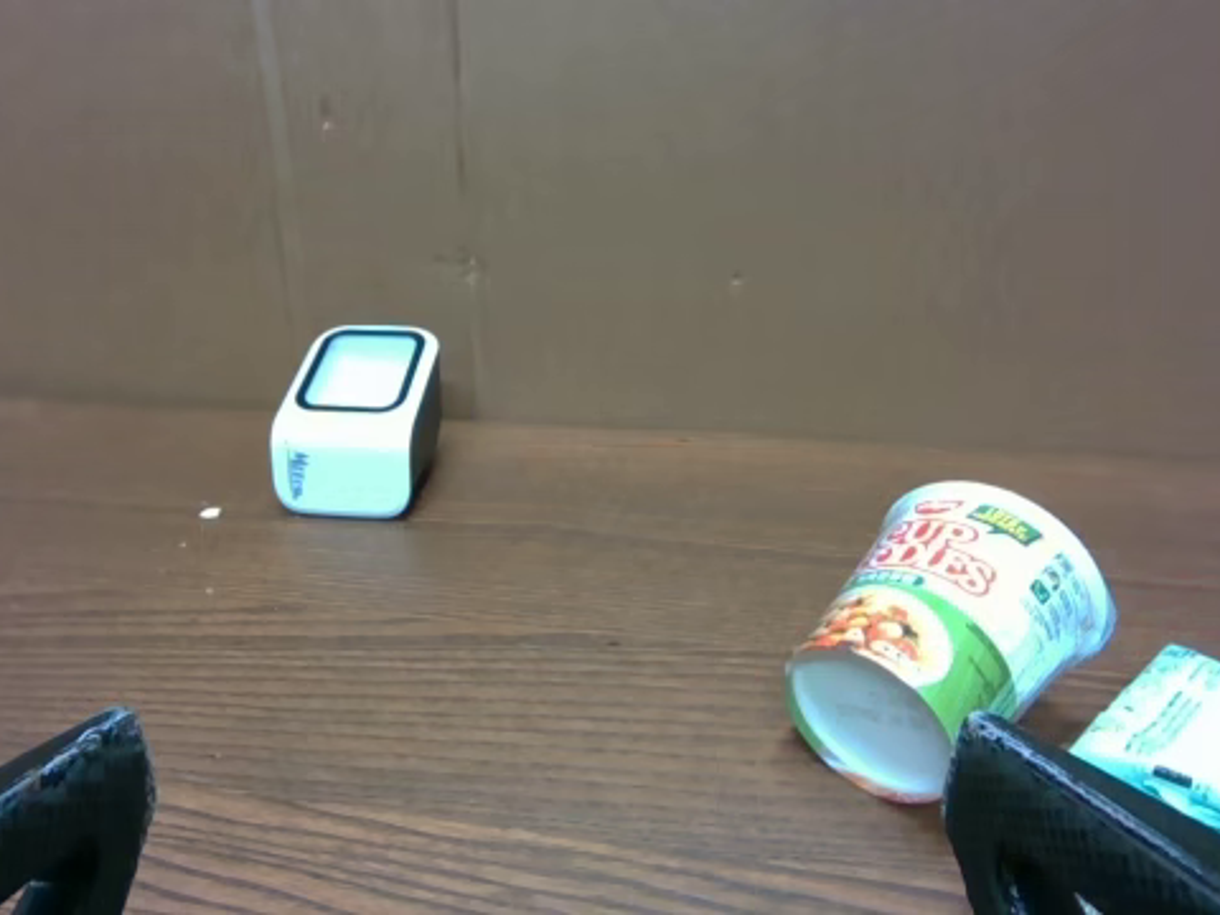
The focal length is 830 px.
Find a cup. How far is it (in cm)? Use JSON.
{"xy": [972, 608], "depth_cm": 29.9}
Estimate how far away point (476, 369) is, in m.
0.642
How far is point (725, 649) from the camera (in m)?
0.396
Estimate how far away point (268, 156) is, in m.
0.604
